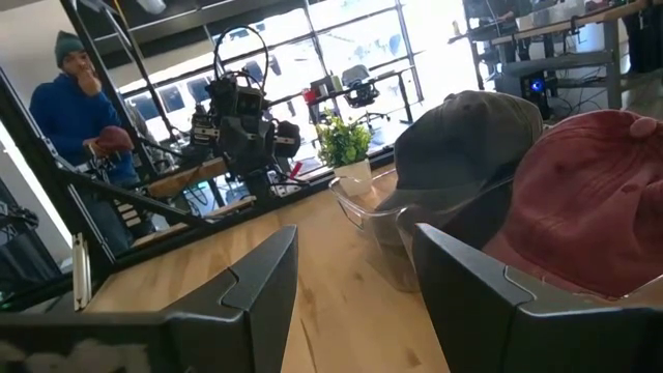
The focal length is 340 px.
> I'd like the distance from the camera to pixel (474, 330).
71 millimetres.
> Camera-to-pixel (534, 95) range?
2868 millimetres.
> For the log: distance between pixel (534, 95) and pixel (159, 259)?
3157 millimetres.
